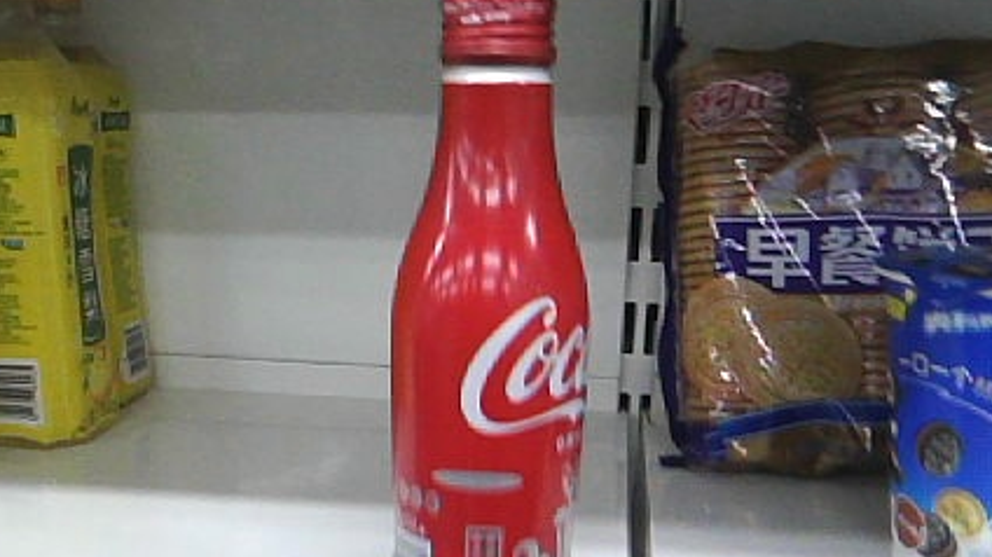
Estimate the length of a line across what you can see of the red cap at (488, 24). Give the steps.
Real span ≈ 2.5 cm
Edges: (443, 24), (550, 24)
Apparent span = 550 - 443 = 107 px
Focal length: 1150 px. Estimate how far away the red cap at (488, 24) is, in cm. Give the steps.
Depth = focal length * real span / apparent span = 1150 * 2.5 / 107 = 26.9 cm
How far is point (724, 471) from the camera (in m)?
0.52
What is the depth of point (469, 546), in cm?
29.0
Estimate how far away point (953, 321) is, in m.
0.36
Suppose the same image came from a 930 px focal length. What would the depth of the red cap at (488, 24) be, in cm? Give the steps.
Depth = focal length * real span / apparent span = 930 * 2.5 / 107 = 21.7 cm
